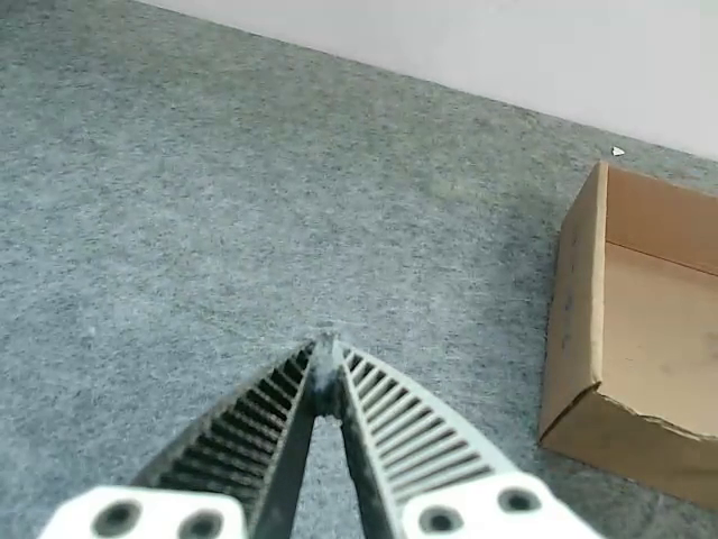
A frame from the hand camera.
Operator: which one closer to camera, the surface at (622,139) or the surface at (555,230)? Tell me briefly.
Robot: The surface at (555,230).
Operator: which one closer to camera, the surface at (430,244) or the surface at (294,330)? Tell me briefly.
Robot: The surface at (294,330).
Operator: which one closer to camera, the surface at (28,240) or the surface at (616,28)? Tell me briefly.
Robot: The surface at (28,240).
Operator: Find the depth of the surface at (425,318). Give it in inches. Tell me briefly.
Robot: 10.2 in or so.
